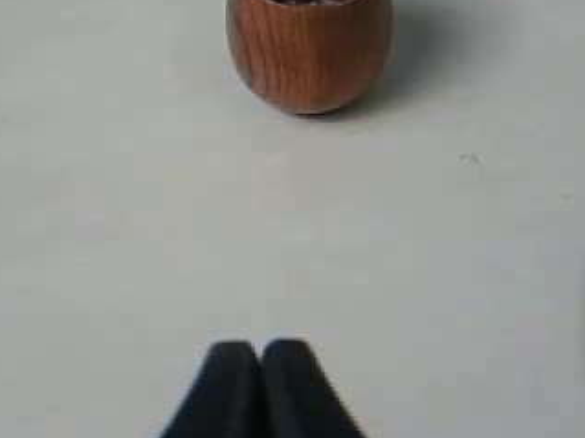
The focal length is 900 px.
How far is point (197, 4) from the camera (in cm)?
47.1
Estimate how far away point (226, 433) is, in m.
0.091
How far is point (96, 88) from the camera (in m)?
0.441
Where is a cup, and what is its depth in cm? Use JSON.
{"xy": [310, 10], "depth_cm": 35.9}
